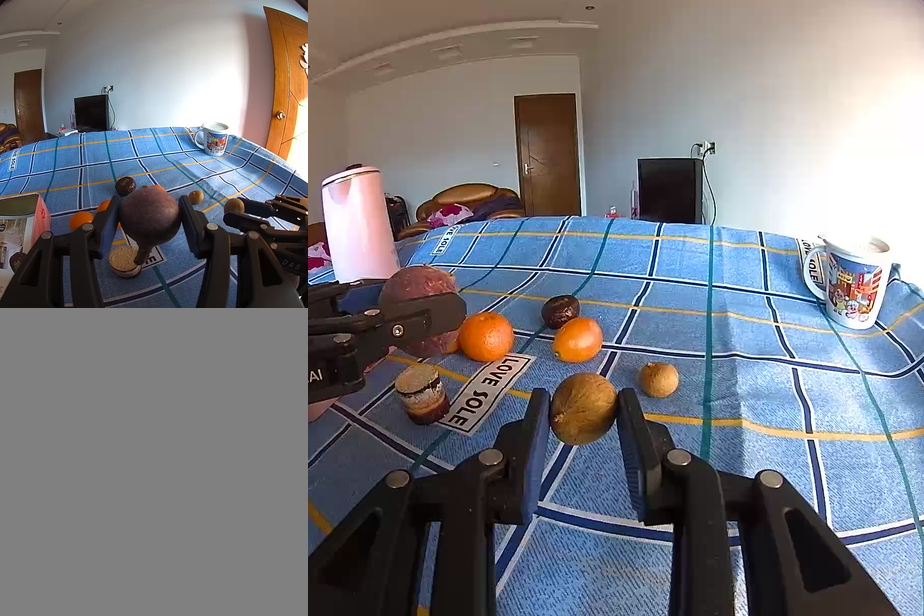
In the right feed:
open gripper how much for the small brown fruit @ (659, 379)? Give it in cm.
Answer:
2.8cm
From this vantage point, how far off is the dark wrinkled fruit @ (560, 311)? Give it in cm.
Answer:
29.1cm
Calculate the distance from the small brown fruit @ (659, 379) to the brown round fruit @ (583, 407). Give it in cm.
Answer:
10.1cm
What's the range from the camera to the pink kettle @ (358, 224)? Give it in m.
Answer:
0.414m
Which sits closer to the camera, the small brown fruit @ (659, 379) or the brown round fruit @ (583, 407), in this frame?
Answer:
the brown round fruit
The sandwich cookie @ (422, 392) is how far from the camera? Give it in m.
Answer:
0.178m
